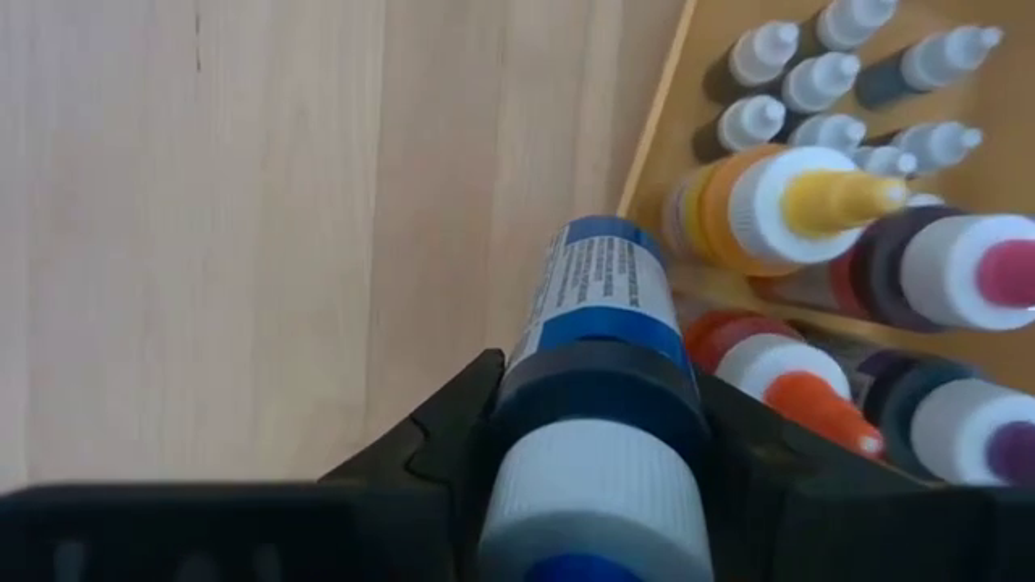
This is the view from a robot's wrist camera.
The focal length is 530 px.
Query: Depth reading at the white cap @ (594, 492)?
Result: 57 mm.
Query: I want to know how far the white cap @ (594, 492) is from the bottle @ (946, 55).
Result: 209 mm.
Query: I'd like to know the width of the bottle @ (946, 55).
Result: 17 mm.
